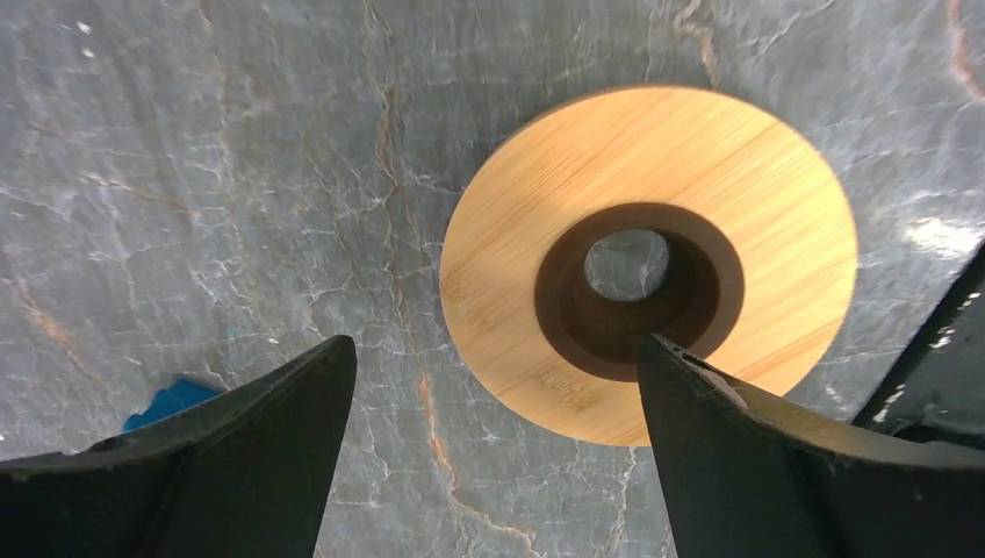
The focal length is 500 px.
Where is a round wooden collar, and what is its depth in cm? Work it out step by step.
Position in the image: (671, 162)
Edge pixels: (451, 332), (840, 188)
Size in the image = sqrt((840 - 451)^2 + (332 - 188)^2) = 415 px
Physical size: about 11.7 cm
Depth = focal length * physical size / size in the image = 500 * 11.7 / 415 = 14.1 cm
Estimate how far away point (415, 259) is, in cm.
18.2
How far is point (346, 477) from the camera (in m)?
0.24
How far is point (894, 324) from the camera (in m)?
0.17
